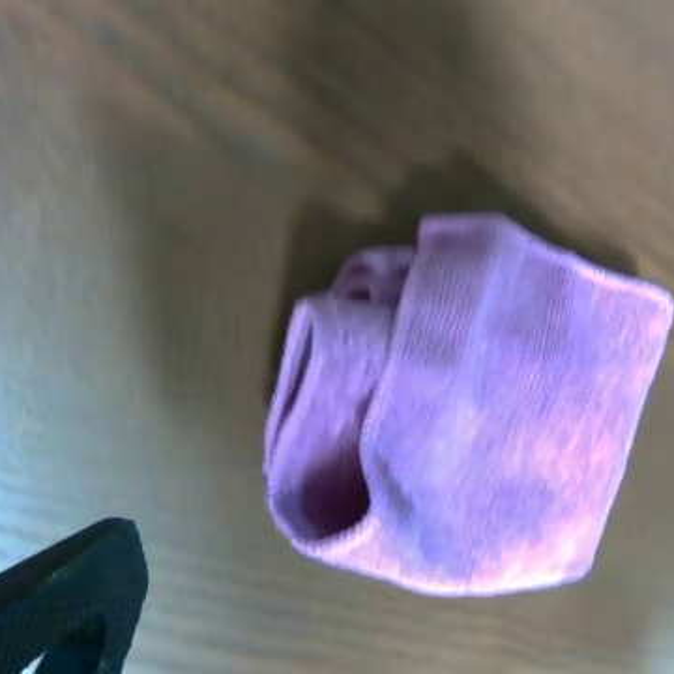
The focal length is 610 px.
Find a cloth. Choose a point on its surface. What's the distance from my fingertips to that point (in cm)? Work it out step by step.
Where the fingertips would meet: pixel (410, 553), depth ≈ 9.5 cm
Cloth: pixel (472, 352), depth ≈ 19.8 cm
Forward = object depth − fingertip depth = 19.8 − 9.5 = 10.3 cm
Right of the fingertips ≈ 1.9 cm
Down from the fingertips ≈ -2.9 cm
Total distance = √(forward² + right² + down²) = √(10.3² + 1.9² + (-2.9)²) = 10.9 cm
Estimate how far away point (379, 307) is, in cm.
18.8
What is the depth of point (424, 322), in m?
0.187
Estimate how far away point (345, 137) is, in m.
0.223
